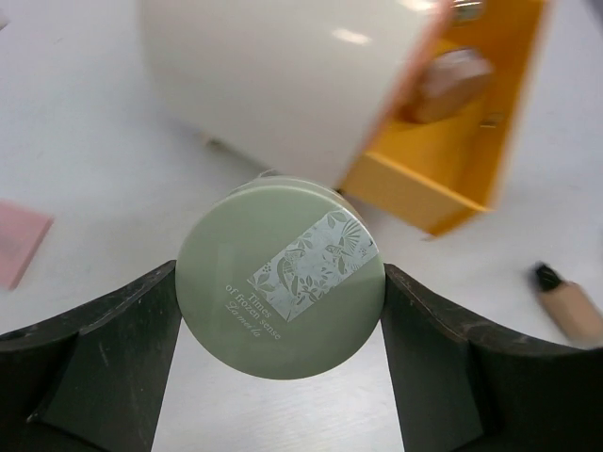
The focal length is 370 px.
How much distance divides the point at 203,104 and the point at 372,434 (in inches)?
13.12

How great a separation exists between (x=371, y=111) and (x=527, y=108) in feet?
1.355

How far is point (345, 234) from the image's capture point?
0.404 feet

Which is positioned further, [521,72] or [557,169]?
[557,169]

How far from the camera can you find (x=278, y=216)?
0.121 meters

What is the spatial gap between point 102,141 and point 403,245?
0.348 meters

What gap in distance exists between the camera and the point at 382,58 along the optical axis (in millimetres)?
198

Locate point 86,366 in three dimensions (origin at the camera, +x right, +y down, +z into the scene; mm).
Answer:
(-45, 30, 80)

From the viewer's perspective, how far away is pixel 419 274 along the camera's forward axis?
410 mm

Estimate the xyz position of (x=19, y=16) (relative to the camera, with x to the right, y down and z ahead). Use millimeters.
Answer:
(-313, -243, 417)

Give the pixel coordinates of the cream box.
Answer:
(274, 75)

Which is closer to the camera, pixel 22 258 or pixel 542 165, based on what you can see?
pixel 22 258

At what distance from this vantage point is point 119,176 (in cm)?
38.6

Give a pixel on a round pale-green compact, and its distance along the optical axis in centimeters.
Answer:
(280,280), 12.7 centimeters

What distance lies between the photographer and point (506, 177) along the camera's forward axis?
0.465 metres

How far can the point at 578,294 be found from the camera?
39.8 centimetres

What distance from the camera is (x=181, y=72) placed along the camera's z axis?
0.782ft

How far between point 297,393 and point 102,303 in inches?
11.71

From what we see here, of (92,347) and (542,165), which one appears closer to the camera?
(92,347)
